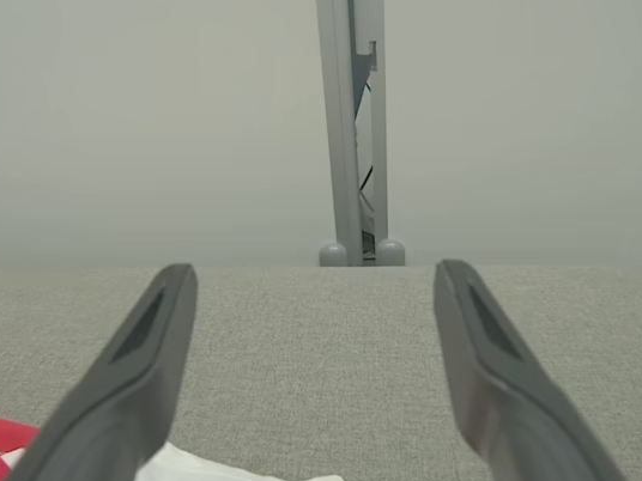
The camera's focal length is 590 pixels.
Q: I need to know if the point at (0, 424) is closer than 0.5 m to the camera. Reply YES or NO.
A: YES
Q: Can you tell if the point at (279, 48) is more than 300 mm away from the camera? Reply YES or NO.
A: YES
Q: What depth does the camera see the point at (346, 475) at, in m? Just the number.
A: 0.295
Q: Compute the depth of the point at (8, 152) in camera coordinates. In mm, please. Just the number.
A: 774
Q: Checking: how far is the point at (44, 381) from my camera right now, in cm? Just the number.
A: 37.7
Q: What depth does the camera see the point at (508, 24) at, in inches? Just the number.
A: 25.7
